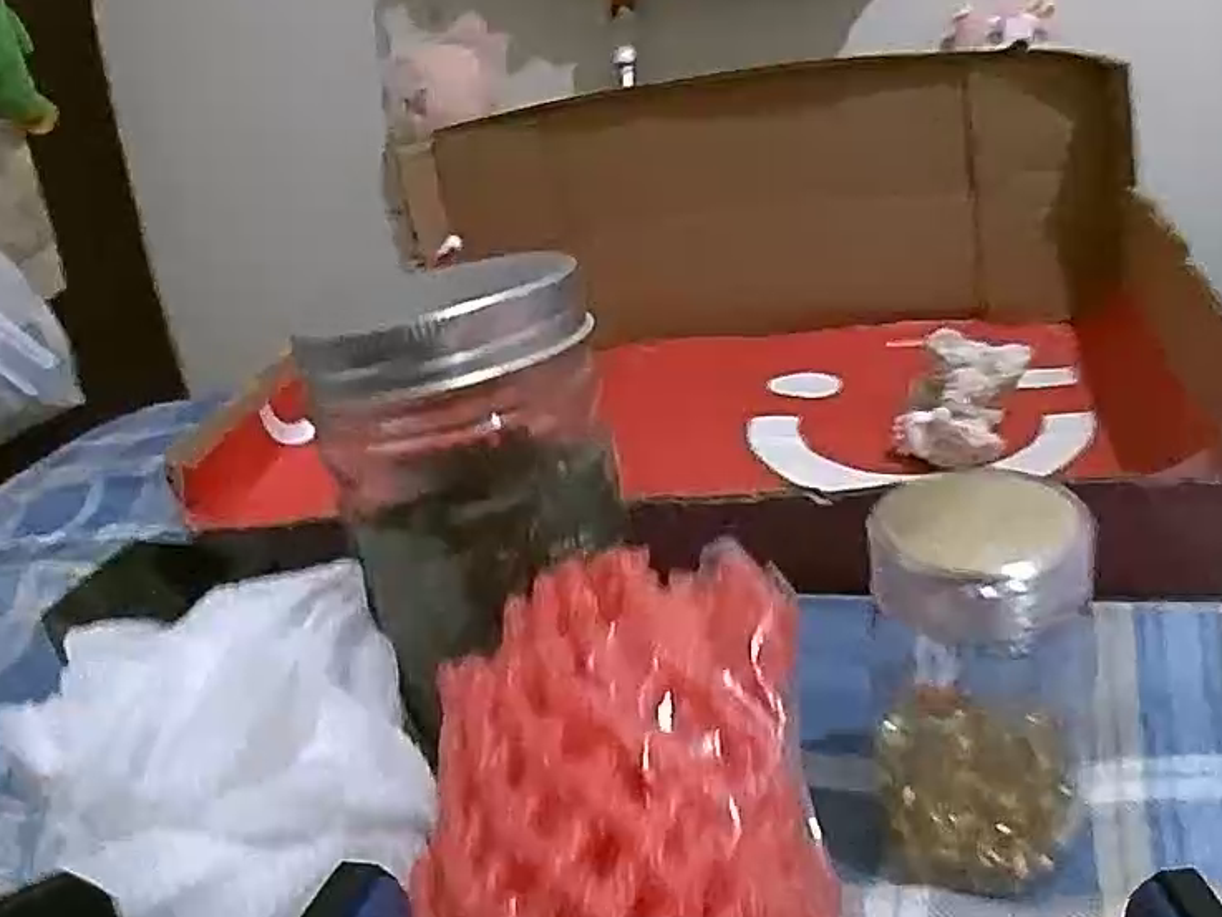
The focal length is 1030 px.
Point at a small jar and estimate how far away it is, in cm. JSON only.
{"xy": [979, 692], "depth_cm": 17.6}
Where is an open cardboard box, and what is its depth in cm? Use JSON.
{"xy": [1169, 377], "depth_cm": 35.0}
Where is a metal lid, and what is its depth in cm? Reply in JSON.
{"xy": [455, 334], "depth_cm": 16.0}
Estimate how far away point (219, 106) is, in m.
1.329
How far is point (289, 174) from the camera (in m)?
1.380
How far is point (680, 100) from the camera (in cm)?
46.4
